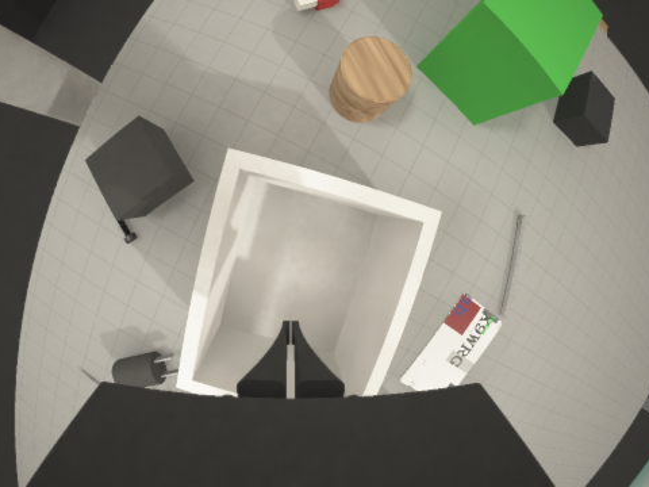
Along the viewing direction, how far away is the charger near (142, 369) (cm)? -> approx. 19.2 centimeters
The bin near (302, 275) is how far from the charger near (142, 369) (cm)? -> approx. 13.2 centimeters
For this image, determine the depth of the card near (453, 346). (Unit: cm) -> approx. 24.2 centimeters
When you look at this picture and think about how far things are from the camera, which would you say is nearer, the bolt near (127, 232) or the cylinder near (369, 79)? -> the cylinder
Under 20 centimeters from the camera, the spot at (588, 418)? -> no
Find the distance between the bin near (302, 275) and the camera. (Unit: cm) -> approx. 21.8 centimeters
